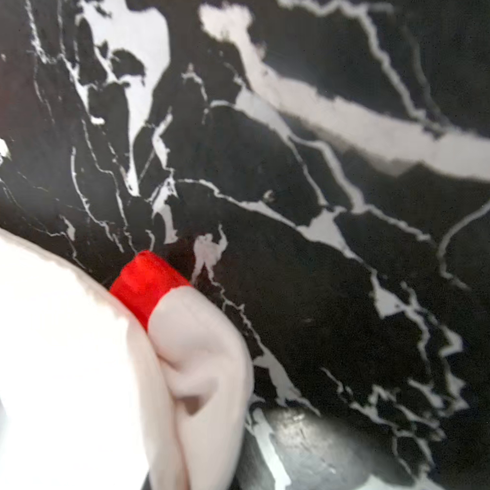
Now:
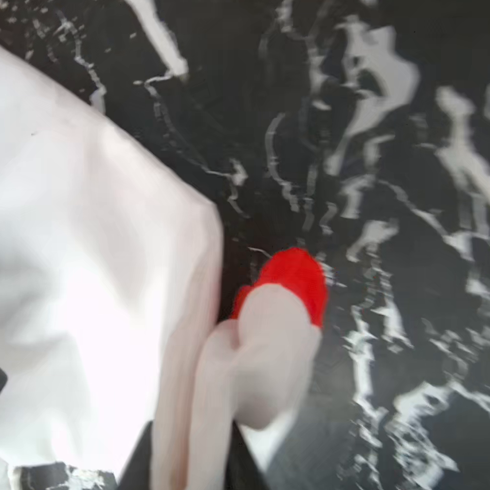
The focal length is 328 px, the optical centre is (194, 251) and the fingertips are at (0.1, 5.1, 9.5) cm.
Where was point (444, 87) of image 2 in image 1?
[202, 7]
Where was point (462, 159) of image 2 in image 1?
[270, 97]
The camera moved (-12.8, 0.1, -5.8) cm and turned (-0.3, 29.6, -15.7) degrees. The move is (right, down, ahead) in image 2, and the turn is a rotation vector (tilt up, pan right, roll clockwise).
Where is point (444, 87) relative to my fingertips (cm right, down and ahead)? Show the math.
Match in image 1: (202, 7)
Lens distortion: small
Corrected for the turn = (202, 7) rotated by (0.3, -29.6, 15.7) degrees = (98, -26)
Shift in x = 98 - 444 = -346 px
Pixels from centre = 98 - 194 = -96 px
Depth = (focal length * move right - pixels from centre * move ahead) / shift = (328 * (-12.8) - (-96) * (-5.8)) / (-346) = (-4198.4 - 556.8) / (-346) = -4755.2 / (-346) = 13.7 cm
Right of the camera: about 10.5 cm
Down from the camera: about -6.5 cm
Offset = (right, down, depth) - fingertips = (10.5, -6.5, 13.7) - (0.1, 5.1, 9.5) = (10.4, -11.6, 4.2) cm
Between the fingers? no
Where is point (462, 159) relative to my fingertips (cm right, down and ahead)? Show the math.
Match in image 1: (270, 97)
Lens distortion: small
Corrected for the turn = (270, 97) rotated by (0.3, -29.6, 15.7) degrees = (138, 100)
Shift in x = 138 - 462 = -324 px
Pixels from centre = 138 - 194 = -56 px
Depth = (focal length * move right - pixels from centre * move ahead) / shift = (328 * (-12.8) - (-56) * (-5.8)) / (-324) = (-4198.4 - 324.8) / (-324) = -4523.2 / (-324) = 14.0 cm
Right of the camera: about 11.5 cm
Down from the camera: about -3.7 cm
Offset = (right, down, depth) - fingertips = (11.5, -3.7, 14.0) - (0.1, 5.1, 9.5) = (11.4, -8.8, 4.5) cm
Between the fingers? no
